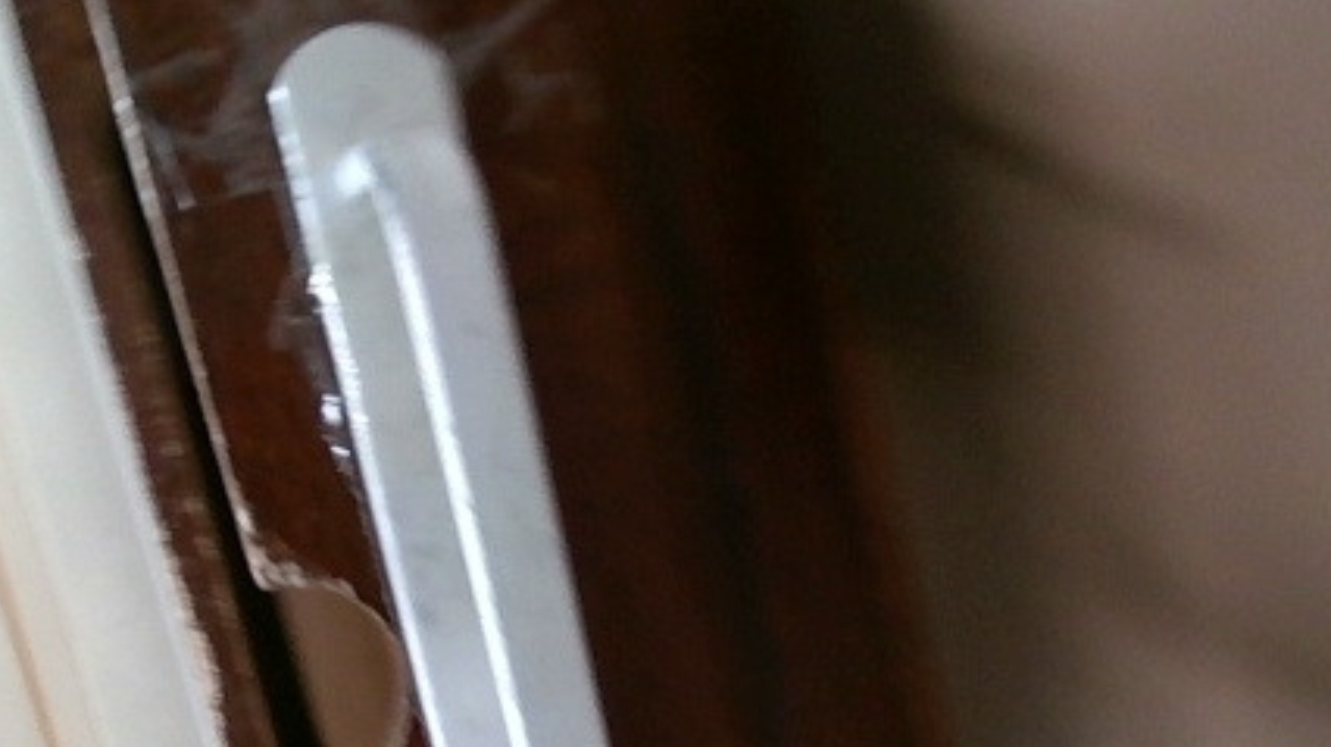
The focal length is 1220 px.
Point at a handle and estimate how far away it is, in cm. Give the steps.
Location: (395, 223)
Endpoints: (397, 608), (567, 569)
Apparent size = sqrt((567 - 397)**2 + (608 - 569)**2) = 174 px
True size ~ 2.9 cm
Depth = focal length * true size / apparent size = 1220 * 2.9 / 174 = 20.3 cm
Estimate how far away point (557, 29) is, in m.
0.198
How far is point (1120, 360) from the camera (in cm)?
26.8
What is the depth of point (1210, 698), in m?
0.272
